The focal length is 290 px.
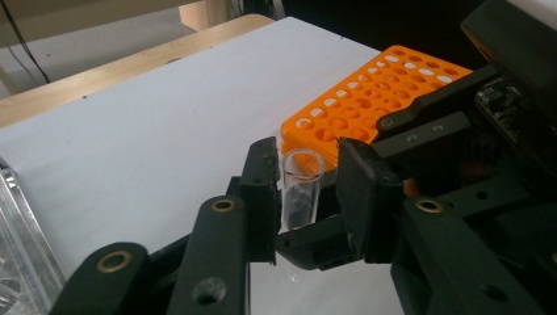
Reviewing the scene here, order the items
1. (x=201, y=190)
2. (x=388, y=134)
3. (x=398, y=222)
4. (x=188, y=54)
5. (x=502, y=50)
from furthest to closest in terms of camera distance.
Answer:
(x=188, y=54), (x=201, y=190), (x=388, y=134), (x=502, y=50), (x=398, y=222)

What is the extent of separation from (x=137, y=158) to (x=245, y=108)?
136 mm

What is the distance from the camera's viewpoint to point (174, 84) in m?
0.383

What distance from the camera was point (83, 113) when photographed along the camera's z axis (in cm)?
33.3

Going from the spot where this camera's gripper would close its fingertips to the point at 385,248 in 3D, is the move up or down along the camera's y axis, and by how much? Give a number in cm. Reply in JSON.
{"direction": "down", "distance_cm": 2.4}

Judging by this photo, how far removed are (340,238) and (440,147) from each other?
6.0 centimetres

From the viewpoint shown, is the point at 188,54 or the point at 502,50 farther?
the point at 188,54

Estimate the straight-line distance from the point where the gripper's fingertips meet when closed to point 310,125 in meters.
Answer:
0.158

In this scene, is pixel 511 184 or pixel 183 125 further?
pixel 183 125

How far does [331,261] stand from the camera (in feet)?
0.344

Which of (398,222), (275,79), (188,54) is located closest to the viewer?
(398,222)

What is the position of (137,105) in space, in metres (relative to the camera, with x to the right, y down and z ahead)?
(-0.173, -0.064, 0.348)

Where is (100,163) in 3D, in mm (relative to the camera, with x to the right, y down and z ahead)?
(-177, 6, 282)

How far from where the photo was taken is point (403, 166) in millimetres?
128

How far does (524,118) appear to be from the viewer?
0.309ft

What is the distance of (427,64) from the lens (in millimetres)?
353

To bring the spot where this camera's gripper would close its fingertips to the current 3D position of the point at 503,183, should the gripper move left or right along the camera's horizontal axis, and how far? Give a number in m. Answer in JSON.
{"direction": "right", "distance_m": 0.059}

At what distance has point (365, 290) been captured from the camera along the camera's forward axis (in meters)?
0.209

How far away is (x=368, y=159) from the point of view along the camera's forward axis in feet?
0.290

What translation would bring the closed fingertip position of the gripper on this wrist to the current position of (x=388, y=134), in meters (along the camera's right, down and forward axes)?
(0.043, -0.013, 0.025)

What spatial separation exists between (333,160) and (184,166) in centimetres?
14.7

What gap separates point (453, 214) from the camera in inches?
2.64

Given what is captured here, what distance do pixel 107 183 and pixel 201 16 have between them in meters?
1.867

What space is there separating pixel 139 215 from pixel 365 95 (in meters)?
0.245

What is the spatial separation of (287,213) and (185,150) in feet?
0.699

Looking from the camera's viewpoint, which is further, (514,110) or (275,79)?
(275,79)

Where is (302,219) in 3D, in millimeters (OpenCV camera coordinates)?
(10, 25, 117)
